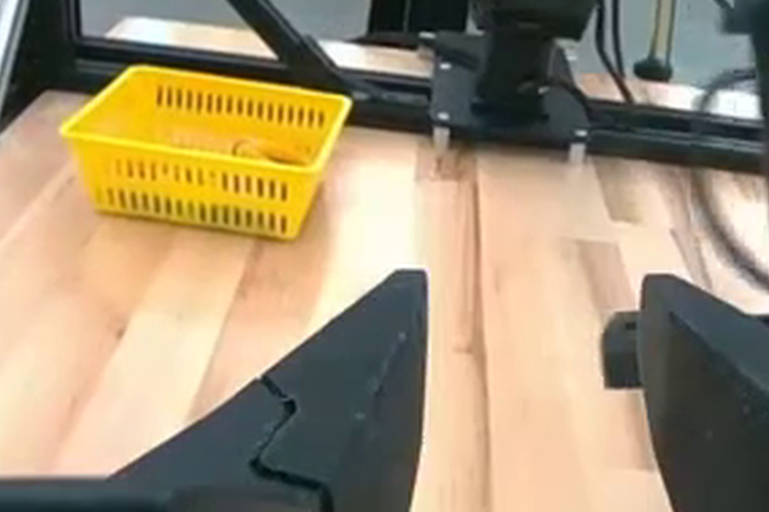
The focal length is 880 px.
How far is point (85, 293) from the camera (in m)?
0.463
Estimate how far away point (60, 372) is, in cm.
41.1
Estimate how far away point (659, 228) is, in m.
0.612
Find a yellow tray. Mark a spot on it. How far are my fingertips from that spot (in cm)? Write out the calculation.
Where the fingertips would meet: at (552, 302), depth ~ 10.9 cm
Yellow tray: at (253, 131), depth ~ 62.6 cm
Forward = object depth - fingertip depth = 62.6 - 10.9 = 51.7 cm
Right of the fingertips ~ -16.3 cm
Down from the fingertips ~ -3.4 cm
Straight-line distance = sqrt(forward**2 + right**2 + down**2) = sqrt(51.7**2 + (-16.3)**2 + (-3.4)**2) = 54.3 cm
